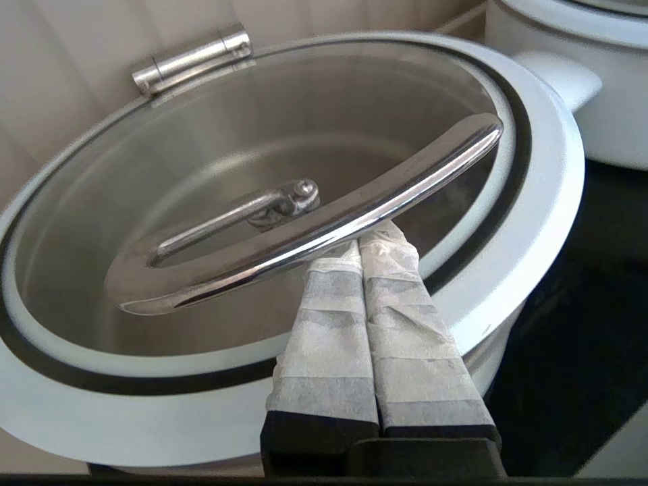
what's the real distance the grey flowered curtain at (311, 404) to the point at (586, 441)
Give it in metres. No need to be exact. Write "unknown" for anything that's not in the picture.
unknown

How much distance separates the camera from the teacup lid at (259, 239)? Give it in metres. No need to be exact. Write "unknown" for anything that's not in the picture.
unknown

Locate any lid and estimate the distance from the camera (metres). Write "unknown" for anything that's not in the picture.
(224, 168), 0.39 m

